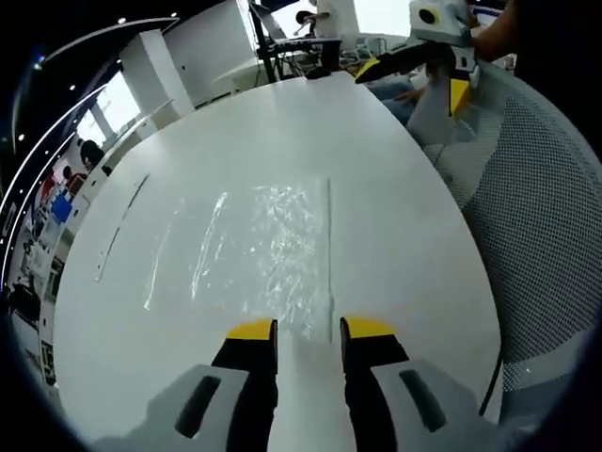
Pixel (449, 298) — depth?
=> I'd estimate 12 centimeters.
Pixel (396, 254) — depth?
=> I'd estimate 16 centimeters.
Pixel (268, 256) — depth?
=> I'd estimate 18 centimeters.
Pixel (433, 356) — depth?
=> I'd estimate 10 centimeters.
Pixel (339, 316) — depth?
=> I'd estimate 14 centimeters.
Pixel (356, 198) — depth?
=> I'd estimate 20 centimeters.
